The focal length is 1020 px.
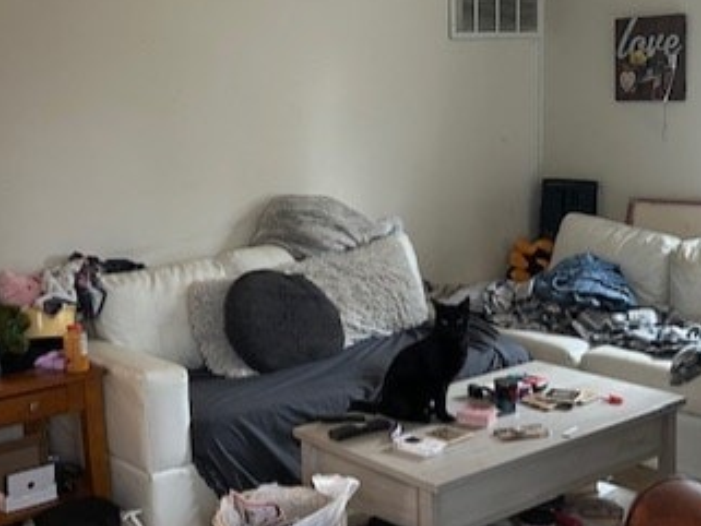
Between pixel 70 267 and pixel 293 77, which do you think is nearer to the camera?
pixel 70 267

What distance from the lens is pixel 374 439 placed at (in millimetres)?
2935

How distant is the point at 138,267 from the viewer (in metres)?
3.99

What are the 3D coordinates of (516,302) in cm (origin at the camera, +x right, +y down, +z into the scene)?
(75, 18, 472)

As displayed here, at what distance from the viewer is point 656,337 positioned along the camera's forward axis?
162 inches

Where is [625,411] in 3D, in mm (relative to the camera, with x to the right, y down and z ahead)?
(824, 445, 3150)

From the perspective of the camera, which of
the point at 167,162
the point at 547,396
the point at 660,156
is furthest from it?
the point at 660,156

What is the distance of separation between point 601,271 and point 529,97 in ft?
4.15

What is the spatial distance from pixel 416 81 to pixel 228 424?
7.35 feet

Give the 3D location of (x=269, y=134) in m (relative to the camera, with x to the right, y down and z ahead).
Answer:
(-0.35, -0.56, 4.42)

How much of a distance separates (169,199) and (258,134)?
521 millimetres

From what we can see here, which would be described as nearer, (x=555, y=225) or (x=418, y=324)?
(x=418, y=324)

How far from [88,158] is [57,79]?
0.32 metres

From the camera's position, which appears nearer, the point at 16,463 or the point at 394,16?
the point at 16,463

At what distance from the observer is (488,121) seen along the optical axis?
530 centimetres

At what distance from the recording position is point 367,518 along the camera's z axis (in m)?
2.89

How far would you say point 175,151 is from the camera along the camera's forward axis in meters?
4.13

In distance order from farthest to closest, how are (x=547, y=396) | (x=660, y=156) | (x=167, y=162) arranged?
1. (x=660, y=156)
2. (x=167, y=162)
3. (x=547, y=396)

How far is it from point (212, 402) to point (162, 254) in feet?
2.92

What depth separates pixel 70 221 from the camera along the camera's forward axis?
3.86 meters

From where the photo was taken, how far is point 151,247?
410cm

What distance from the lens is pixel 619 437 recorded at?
3.11 metres

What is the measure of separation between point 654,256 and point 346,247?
4.48 ft
